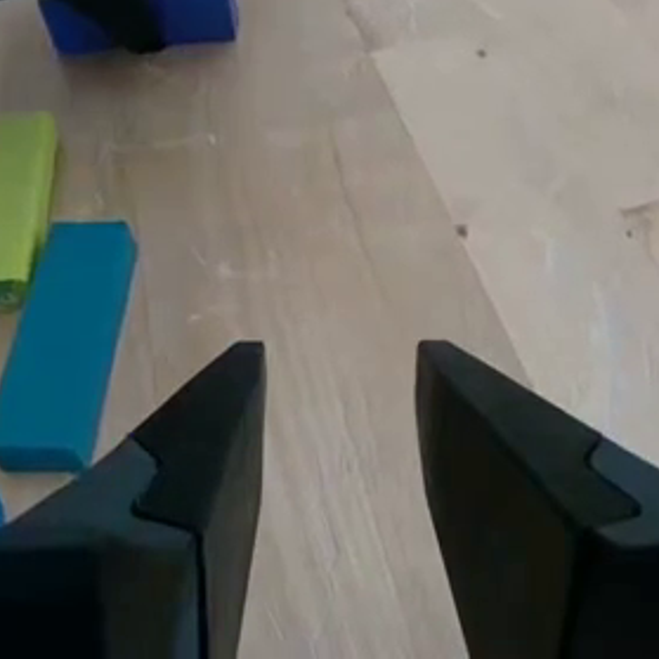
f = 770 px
Question: Is the strip of image to the left of the yellow-green bar narrower than the strip to its right?
Answer: yes

Question: Splitting the photo down the middle, which half would be wrong to throw away if the yellow-green bar is needed, right or left?
Answer: left

